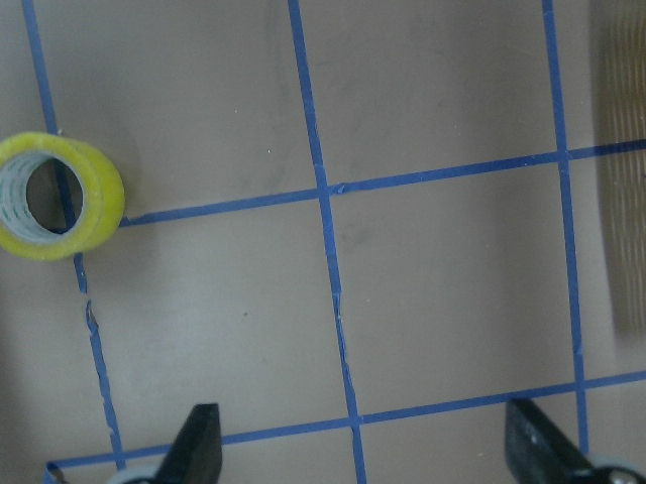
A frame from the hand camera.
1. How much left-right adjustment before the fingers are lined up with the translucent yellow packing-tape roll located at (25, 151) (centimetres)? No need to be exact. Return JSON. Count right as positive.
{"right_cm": -27}
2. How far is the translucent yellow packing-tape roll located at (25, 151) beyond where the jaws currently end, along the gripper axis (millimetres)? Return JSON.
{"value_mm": 249}
